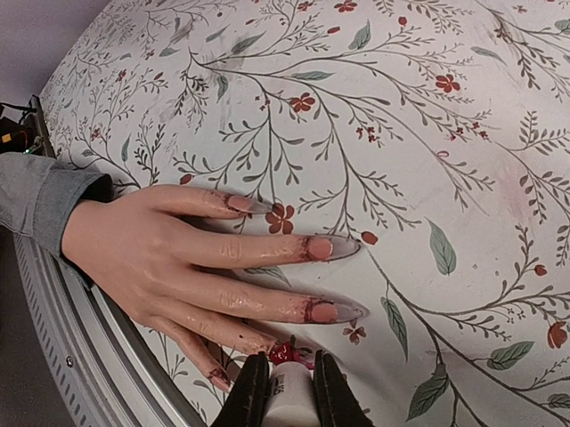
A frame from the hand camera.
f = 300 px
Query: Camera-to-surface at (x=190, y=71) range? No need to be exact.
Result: The distance between the camera and the surface at (x=190, y=71) comes out to 9 in.
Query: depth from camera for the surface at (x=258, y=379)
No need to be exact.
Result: Relative to the camera, the surface at (x=258, y=379) sits at a depth of 3 in.
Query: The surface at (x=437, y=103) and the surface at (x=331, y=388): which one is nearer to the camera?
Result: The surface at (x=437, y=103) and the surface at (x=331, y=388) differ in depth, and the closer of them is the surface at (x=331, y=388).
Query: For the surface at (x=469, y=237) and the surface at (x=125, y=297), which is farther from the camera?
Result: Between the surface at (x=469, y=237) and the surface at (x=125, y=297), the greater distance from the camera belongs to the surface at (x=125, y=297).
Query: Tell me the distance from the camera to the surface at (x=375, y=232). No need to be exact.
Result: The distance from the camera to the surface at (x=375, y=232) is 6 in.
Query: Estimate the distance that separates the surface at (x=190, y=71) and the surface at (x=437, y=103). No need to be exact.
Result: The surface at (x=437, y=103) lies at a distance from the surface at (x=190, y=71) of about 8 in.
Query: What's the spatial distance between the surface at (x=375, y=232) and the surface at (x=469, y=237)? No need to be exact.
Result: A string stretched from the surface at (x=375, y=232) to the surface at (x=469, y=237) would measure 2 in.
